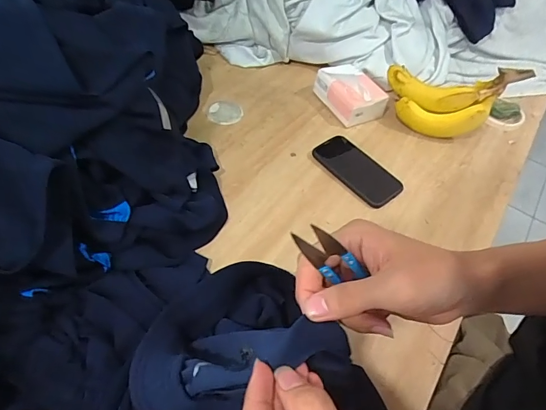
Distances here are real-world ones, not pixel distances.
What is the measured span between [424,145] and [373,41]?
0.820ft

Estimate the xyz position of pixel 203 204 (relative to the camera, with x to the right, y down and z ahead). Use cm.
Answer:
(-9.7, -0.1, 53.5)

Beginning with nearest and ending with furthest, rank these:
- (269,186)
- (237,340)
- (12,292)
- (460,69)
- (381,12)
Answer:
(237,340), (12,292), (269,186), (381,12), (460,69)

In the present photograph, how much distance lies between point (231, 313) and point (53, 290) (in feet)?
0.634

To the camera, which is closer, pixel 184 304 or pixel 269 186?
pixel 184 304

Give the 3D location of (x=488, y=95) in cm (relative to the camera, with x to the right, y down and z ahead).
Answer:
(36.9, -18.8, 65.8)

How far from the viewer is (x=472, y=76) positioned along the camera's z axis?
0.864m

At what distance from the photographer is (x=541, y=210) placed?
2061 mm

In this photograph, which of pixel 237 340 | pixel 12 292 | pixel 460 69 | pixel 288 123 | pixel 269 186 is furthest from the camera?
pixel 460 69

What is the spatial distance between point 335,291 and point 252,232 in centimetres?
29.6

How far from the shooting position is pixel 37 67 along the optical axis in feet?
1.244

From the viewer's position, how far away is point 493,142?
743mm

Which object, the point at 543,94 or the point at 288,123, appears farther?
the point at 543,94

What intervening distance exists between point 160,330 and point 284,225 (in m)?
0.253

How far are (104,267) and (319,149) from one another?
39.7cm

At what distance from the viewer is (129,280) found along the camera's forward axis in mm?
452

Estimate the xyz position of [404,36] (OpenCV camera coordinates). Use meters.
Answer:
(0.271, -0.350, 0.795)

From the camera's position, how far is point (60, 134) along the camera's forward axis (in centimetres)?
40.3

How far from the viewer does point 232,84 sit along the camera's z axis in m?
0.794

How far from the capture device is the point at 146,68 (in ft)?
1.546

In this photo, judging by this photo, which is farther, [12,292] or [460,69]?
[460,69]

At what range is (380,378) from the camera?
446 mm

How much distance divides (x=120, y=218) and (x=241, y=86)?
438mm
